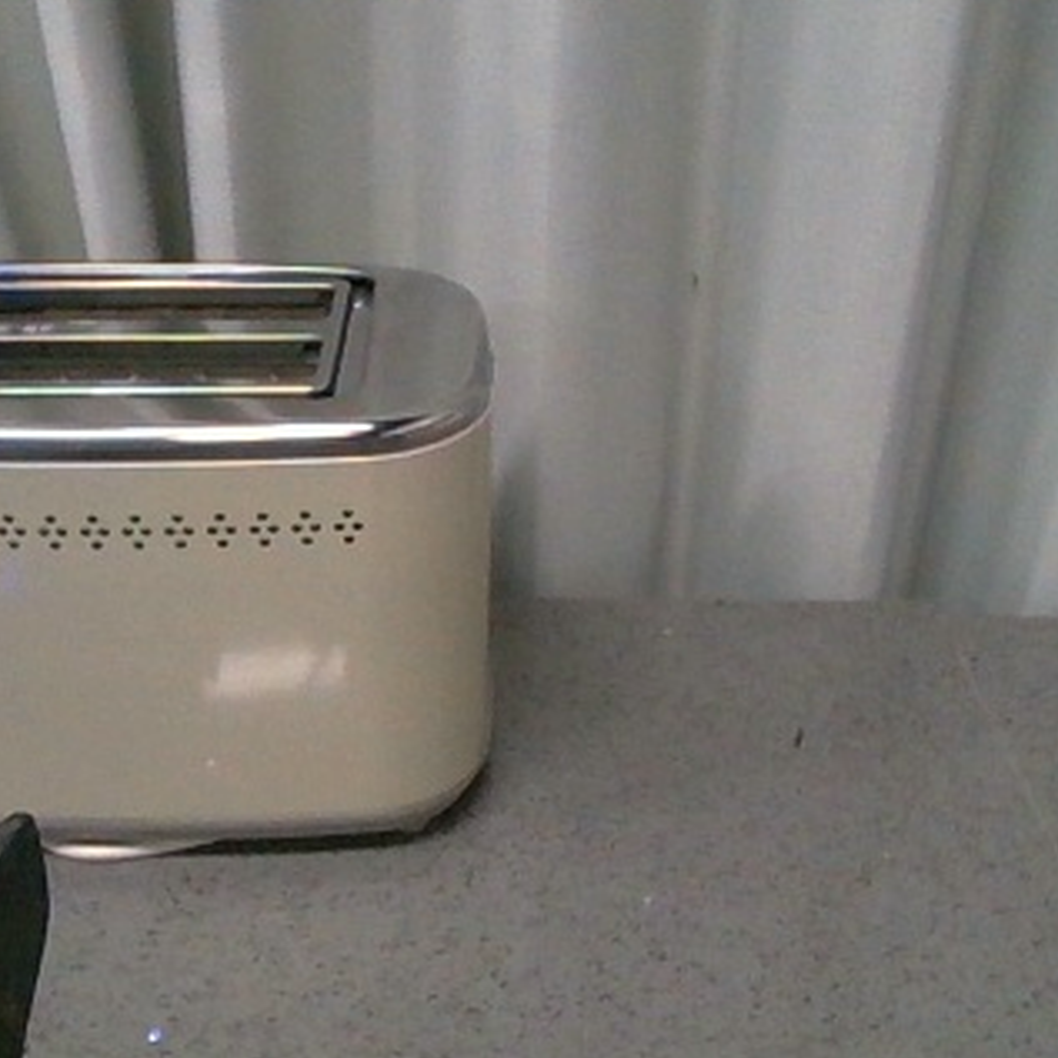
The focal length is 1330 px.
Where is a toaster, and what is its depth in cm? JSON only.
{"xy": [131, 535], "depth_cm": 42.3}
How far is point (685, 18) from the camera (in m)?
0.569
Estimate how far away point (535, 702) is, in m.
0.592
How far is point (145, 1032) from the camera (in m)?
0.436
